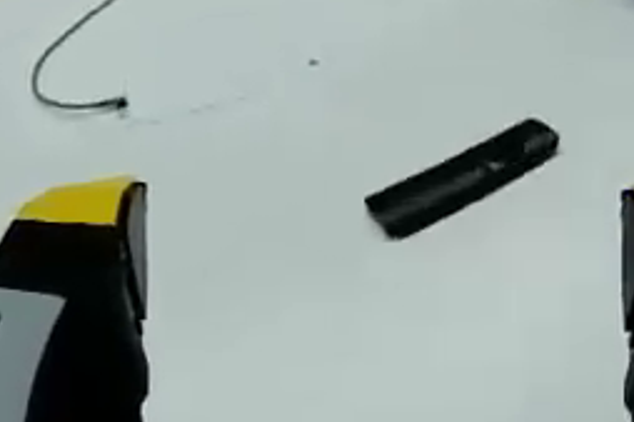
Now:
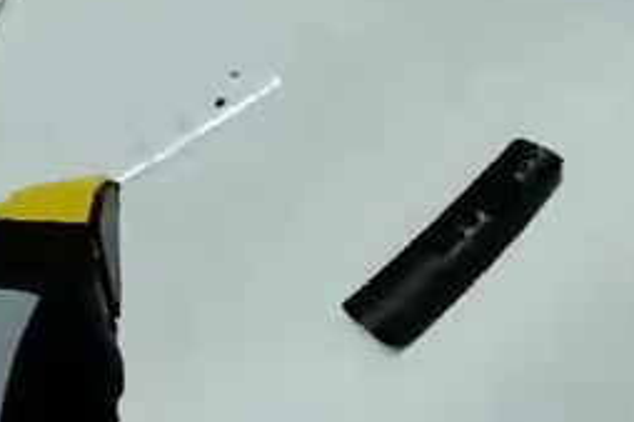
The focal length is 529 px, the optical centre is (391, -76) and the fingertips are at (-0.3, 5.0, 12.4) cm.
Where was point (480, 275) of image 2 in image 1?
[475, 206]
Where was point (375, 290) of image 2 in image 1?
[392, 196]
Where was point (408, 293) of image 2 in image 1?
[417, 206]
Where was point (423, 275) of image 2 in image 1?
[433, 196]
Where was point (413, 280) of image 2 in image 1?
[424, 198]
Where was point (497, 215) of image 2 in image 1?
[500, 165]
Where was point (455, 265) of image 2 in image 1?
[460, 193]
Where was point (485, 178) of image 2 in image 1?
[497, 140]
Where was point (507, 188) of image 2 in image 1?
[515, 150]
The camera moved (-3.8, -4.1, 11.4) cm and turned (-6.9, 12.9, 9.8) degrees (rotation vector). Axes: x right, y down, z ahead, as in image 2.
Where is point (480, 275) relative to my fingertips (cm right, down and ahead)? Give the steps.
In image 1: (475, 206)
Lens distortion: too large to triangulate
Depth by eye ~ 23.4 cm
Right of the camera ~ 4.7 cm
Down from the camera ~ 18.7 cm
From the fingertips = (right, down, depth) - fingertips = (4.7, 18.7, 23.4) - (-0.3, 5.0, 12.4) = (5.0, 13.7, 11.0) cm
Would closing now pinch that exact spot? no
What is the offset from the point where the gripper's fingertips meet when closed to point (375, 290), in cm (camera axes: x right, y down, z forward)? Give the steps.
In image 1: (392, 196)
Lens distortion: too large to triangulate
Depth by eye ~ 22.6 cm
Right of the camera ~ -0.8 cm
Down from the camera ~ 18.9 cm
From the fingertips = (right, down, depth) - fingertips = (-0.8, 18.9, 22.6) - (-0.3, 5.0, 12.4) = (-0.5, 13.9, 10.2) cm
Would closing now pinch that exact spot? no
